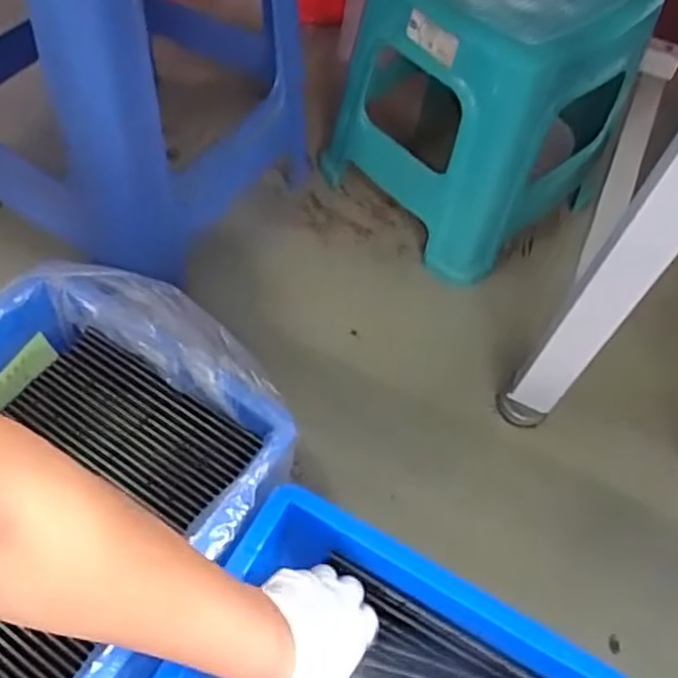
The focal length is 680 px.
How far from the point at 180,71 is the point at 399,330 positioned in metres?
0.51

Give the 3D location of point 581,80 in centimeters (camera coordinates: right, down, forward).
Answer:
(23.0, -24.7, 67.7)

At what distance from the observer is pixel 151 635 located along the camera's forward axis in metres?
0.35

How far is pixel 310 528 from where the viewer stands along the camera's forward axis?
0.55 m

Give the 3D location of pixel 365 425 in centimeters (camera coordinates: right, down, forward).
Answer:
(2.8, 9.4, 74.1)

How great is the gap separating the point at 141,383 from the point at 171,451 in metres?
0.07

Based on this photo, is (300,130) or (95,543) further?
(300,130)

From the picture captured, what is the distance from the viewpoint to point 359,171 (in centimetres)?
86.4

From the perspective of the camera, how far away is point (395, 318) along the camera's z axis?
79.9cm

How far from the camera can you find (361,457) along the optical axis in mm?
725

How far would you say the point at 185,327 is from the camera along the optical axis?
0.63 metres

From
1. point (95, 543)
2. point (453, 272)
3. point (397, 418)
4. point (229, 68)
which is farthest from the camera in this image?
point (229, 68)

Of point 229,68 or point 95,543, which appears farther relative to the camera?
point 229,68

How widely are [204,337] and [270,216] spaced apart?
0.29 metres

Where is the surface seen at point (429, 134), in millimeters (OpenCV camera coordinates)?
(125, -287, 973)

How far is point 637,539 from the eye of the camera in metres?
0.71

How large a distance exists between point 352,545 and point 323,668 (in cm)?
10.3

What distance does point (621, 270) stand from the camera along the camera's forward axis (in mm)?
543

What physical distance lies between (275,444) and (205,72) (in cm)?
62.1

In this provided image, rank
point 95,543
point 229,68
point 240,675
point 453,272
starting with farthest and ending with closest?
point 229,68 > point 453,272 > point 240,675 > point 95,543

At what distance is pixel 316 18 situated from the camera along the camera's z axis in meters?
1.10

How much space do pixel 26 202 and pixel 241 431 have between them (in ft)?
1.13

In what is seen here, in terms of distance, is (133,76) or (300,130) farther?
(300,130)
